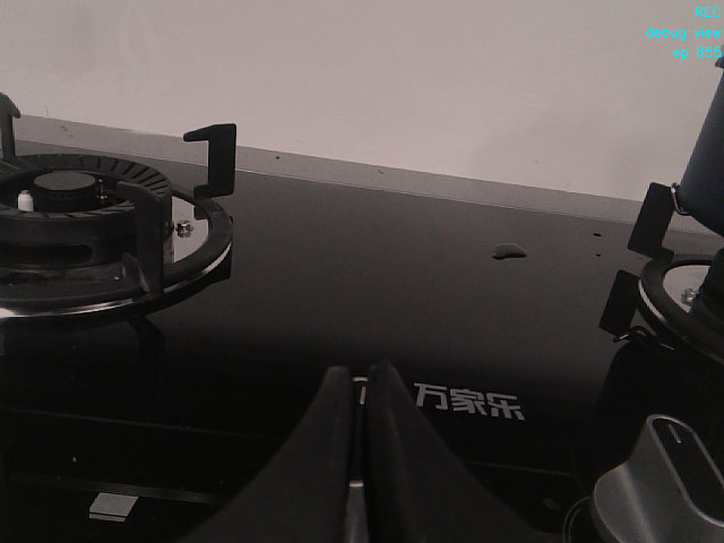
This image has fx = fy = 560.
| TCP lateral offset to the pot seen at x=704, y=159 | 0.19 m to the right |
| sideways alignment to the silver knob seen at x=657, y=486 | 0.10 m to the right |
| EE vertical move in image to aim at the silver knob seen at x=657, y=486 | Down |
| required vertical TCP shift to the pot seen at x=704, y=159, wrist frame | 0.01 m up |
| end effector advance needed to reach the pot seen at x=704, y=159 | 0.21 m |
